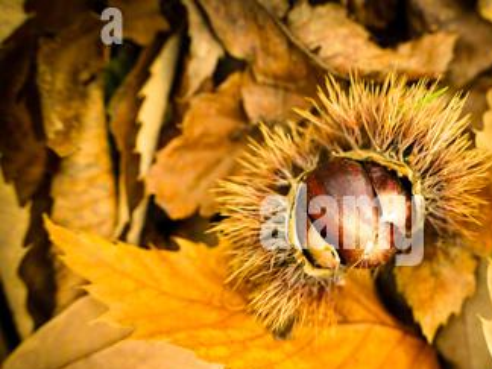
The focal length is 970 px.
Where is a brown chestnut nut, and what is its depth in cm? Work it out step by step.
Position in the image: (357, 210)
Edge pixels: (327, 161), (387, 260)
Size in pixels = sqrt((387 - 327)^2 + (260 - 161)^2) = 116 px
Actual size ≈ 3.1 cm
Distance from the camera = focal length * actual size / size in pixels = 970 * 3.1 / 116 = 25.9 cm
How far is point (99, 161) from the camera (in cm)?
28.4
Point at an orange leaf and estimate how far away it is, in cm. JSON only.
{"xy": [243, 342], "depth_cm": 26.1}
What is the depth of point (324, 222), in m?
0.258
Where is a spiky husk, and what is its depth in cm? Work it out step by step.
Position in the image: (343, 131)
Edge pixels: (228, 271), (462, 97)
Size in pixels = sqrt((462 - 228)^2 + (271 - 97)^2) = 292 px
Actual size ≈ 8.0 cm
Distance from the camera = focal length * actual size / size in pixels = 970 * 8.0 / 292 = 26.6 cm
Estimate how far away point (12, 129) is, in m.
0.281
